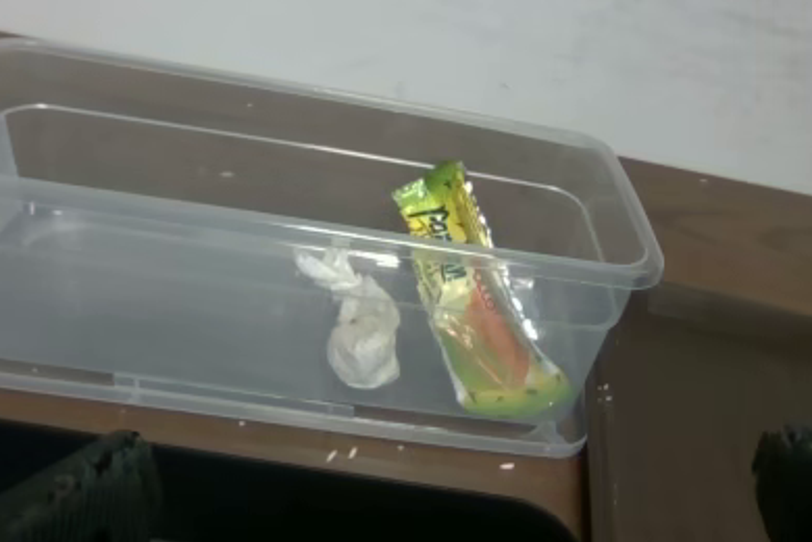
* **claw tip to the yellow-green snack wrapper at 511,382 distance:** 0.212 meters.
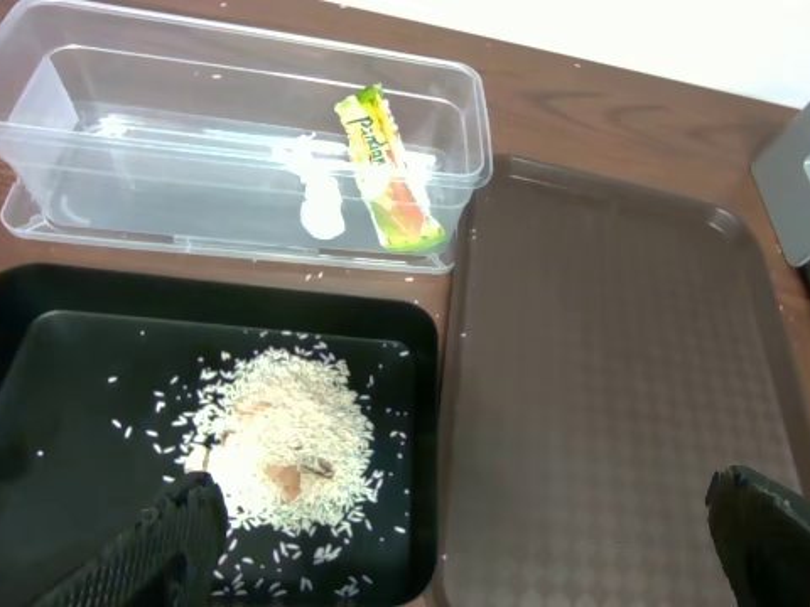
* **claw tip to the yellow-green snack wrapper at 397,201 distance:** 0.311 meters.
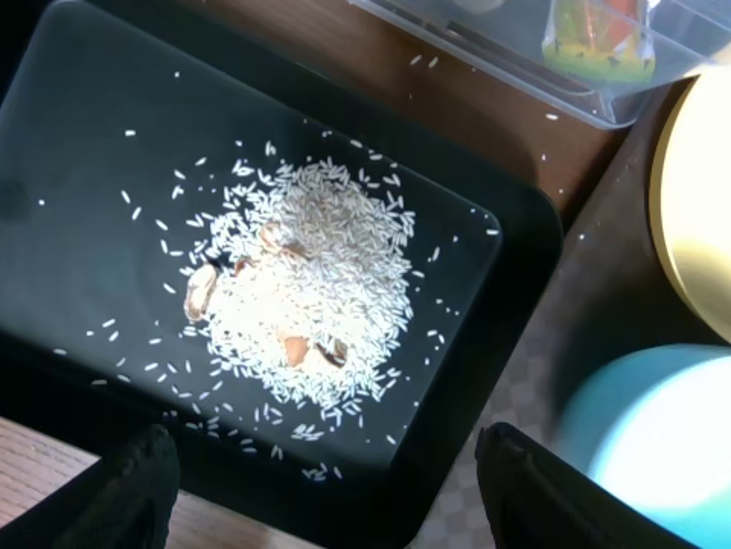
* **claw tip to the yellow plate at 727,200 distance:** 0.286 meters.
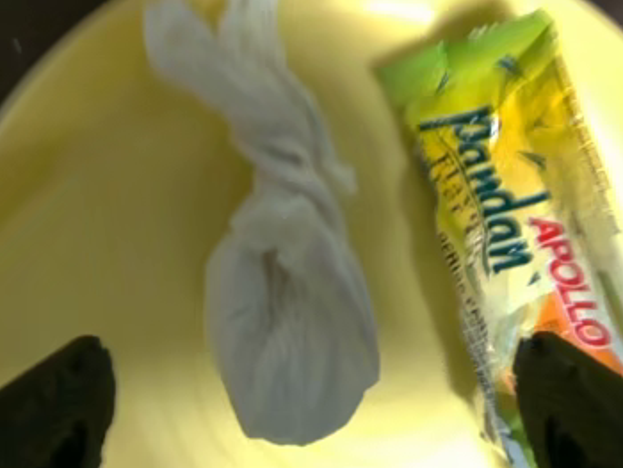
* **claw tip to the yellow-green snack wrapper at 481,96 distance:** 0.078 meters.
